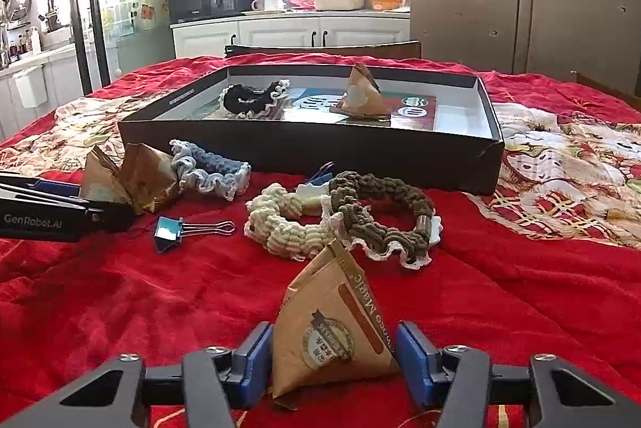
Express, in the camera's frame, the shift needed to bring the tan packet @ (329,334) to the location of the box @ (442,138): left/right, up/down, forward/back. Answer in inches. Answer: right: 2.8 inches; up: 3.7 inches; forward: 5.2 inches
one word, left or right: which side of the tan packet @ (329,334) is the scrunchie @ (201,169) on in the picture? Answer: left
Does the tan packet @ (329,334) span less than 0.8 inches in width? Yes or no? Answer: no
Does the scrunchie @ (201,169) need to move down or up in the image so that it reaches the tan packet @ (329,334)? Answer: down
